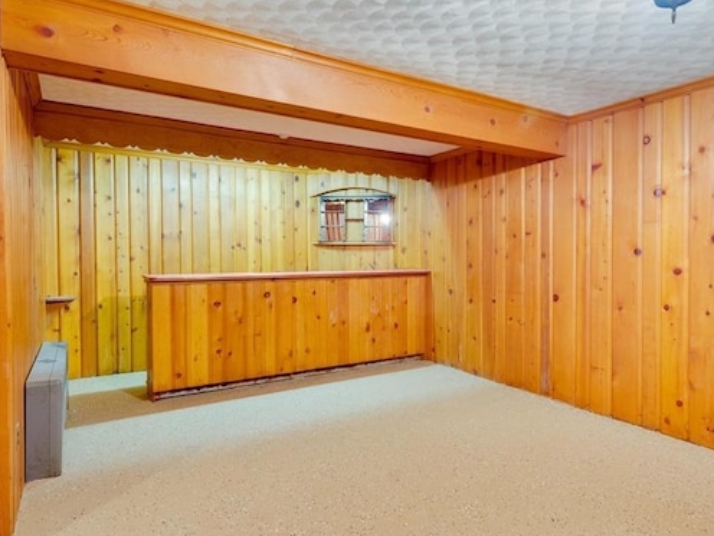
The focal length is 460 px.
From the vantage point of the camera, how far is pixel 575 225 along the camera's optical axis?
3.07m

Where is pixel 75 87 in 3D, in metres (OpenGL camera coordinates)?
(-1.58, 1.02, -2.73)

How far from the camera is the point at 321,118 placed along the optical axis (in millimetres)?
2398

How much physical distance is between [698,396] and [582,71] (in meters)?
1.89

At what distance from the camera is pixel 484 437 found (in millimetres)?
2660

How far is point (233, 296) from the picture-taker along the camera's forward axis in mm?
3709

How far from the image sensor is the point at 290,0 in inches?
67.9

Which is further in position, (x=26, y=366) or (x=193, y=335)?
(x=193, y=335)

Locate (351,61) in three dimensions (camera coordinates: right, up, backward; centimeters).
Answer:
(-2, 102, -226)

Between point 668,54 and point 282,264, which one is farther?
point 282,264

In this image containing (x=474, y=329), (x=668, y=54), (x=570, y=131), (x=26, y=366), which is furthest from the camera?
(x=474, y=329)

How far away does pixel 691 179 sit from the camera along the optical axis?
2414 millimetres

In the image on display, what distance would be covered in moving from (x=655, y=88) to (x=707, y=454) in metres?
2.02

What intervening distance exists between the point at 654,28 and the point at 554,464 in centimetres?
206

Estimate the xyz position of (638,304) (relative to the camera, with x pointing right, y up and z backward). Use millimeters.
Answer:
(1743, -227, -2729)

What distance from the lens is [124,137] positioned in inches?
122

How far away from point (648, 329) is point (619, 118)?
132 centimetres

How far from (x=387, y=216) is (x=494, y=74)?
2922 mm

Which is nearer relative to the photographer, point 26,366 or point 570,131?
point 26,366

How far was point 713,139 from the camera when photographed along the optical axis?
2310 millimetres

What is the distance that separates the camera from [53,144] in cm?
381

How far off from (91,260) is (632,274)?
4.27m

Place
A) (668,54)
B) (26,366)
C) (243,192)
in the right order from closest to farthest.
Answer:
1. (668,54)
2. (26,366)
3. (243,192)
